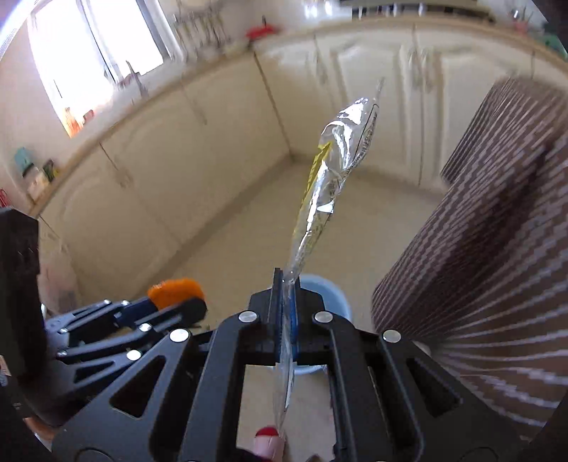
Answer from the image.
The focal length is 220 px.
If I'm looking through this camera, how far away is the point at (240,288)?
0.885 m
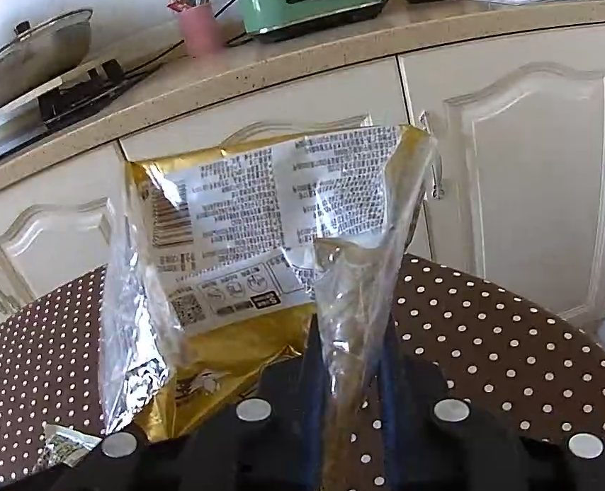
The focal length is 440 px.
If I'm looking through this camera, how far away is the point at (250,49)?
0.682 m
